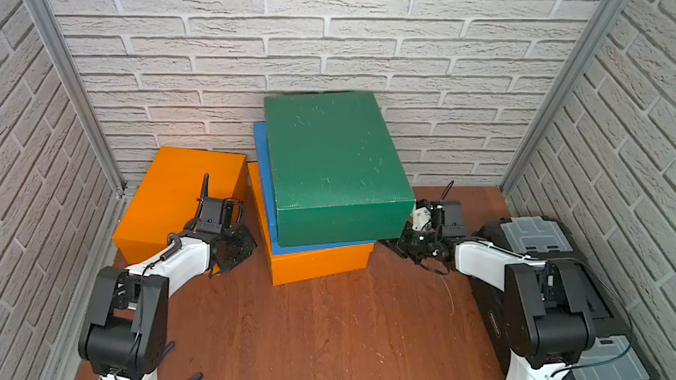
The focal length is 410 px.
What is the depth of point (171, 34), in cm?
92.0
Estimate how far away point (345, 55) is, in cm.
96.0
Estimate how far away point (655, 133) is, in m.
0.75
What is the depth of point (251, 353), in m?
0.91
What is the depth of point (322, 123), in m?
0.86
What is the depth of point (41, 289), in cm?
89.4
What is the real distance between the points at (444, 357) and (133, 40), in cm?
100.4
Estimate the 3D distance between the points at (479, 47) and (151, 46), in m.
0.76
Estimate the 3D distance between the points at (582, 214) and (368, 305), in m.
0.54
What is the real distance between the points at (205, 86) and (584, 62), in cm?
89.1
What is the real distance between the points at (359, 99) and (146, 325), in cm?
66.3
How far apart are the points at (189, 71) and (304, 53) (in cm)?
28.5
